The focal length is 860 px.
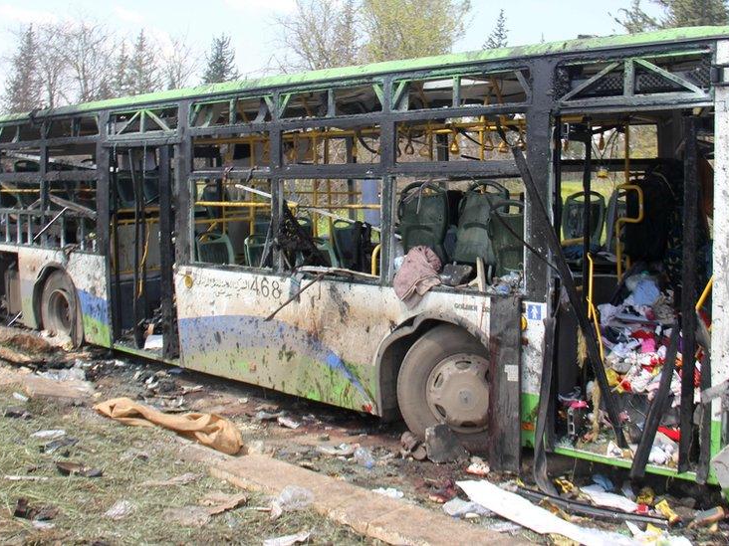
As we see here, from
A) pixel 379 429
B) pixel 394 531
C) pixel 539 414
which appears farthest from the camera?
pixel 379 429

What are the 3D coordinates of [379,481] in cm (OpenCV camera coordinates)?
(10, 140, 573)

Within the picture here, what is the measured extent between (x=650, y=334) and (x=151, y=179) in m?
5.98

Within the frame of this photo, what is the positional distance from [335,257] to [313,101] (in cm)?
134

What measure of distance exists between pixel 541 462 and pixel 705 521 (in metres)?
1.00

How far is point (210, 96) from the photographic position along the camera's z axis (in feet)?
25.0

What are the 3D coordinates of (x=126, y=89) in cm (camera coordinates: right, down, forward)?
(-940, -730, 3427)

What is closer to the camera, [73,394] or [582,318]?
[582,318]

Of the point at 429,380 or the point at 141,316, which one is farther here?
the point at 141,316

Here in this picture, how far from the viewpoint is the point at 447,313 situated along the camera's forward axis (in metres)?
5.82

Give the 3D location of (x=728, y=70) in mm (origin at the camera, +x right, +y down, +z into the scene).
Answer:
(1943, -1085, 4499)

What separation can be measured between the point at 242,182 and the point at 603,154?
3227 millimetres

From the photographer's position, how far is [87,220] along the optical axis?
9.78 m

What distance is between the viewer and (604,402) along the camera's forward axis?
5.25 meters

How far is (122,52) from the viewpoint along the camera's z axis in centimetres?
3465

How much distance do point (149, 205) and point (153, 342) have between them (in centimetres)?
158

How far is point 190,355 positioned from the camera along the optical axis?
808 cm

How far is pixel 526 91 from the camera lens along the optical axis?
5.37 meters

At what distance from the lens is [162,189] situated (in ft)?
27.1

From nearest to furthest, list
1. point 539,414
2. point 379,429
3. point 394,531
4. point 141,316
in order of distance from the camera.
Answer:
point 394,531
point 539,414
point 379,429
point 141,316

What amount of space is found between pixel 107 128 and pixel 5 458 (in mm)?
4468

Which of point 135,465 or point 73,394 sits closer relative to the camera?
point 135,465

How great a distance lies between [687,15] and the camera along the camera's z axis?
978 inches
